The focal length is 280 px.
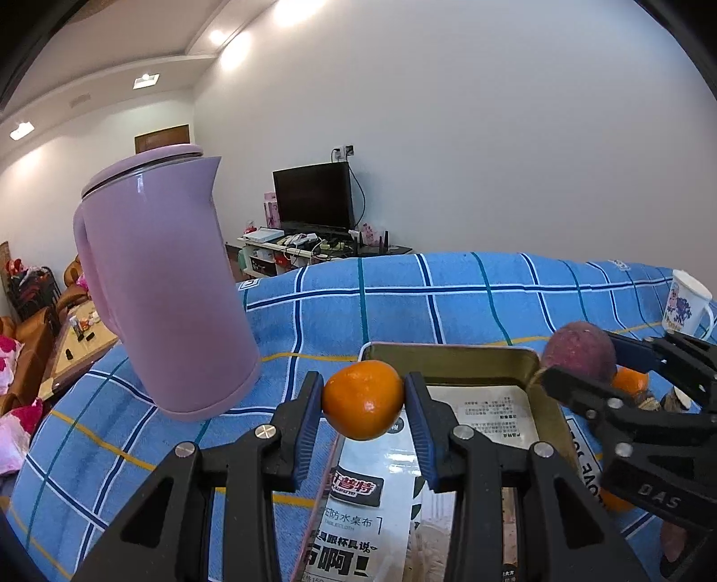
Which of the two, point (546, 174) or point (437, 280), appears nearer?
point (437, 280)

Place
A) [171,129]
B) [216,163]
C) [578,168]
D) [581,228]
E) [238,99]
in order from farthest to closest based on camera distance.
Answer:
[171,129]
[238,99]
[581,228]
[578,168]
[216,163]

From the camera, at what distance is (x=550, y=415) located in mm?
153

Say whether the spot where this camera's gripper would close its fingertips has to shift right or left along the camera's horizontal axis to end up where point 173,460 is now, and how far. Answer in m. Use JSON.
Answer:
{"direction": "left", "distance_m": 0.054}

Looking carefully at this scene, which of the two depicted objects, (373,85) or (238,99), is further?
(238,99)

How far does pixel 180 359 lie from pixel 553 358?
26.0cm

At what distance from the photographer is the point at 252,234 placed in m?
2.16

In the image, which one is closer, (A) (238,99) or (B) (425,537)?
(B) (425,537)

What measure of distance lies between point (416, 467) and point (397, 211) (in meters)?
1.59

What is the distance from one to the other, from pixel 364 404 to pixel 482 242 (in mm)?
1433

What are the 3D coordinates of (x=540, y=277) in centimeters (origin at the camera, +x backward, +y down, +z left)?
(-31.8, -4.3, -24.3)

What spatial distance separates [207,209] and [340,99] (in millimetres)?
1808

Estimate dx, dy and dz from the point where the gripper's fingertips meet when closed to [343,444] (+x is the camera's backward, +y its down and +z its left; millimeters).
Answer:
(-48, 62, 12)

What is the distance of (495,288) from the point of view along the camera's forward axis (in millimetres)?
316

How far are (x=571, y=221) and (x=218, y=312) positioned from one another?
54.71 inches

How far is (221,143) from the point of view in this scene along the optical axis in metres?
2.56

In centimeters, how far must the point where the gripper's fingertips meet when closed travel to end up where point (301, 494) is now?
10.0

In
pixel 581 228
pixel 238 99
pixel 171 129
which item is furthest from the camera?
pixel 171 129

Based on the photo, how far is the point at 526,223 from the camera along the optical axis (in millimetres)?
1123

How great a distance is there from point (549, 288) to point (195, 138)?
180.96 inches

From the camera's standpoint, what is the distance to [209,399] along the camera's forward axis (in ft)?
0.69

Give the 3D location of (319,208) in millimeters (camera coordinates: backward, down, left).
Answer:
(-1798, -691, 291)

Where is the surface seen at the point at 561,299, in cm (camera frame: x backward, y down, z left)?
(-30.4, -1.3, -27.3)

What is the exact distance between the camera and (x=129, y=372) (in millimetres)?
228

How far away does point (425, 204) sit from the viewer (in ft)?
4.74

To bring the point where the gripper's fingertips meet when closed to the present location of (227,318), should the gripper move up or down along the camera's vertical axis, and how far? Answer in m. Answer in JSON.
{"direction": "up", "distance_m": 0.026}

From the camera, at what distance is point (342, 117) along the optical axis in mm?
1498
